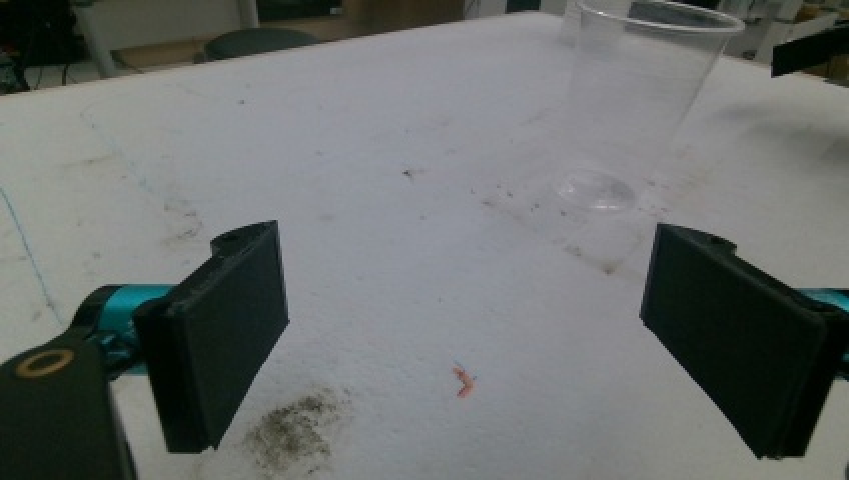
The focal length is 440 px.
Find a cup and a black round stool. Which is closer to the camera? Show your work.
Cup: pixel (649, 45), depth ≈ 18.1 cm
Black round stool: pixel (237, 45), depth ≈ 113.6 cm
Comparison: 18.1 < 113.6
Closer: cup
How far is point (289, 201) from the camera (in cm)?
22.3
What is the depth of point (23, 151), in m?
0.246
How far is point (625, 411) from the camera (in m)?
0.142
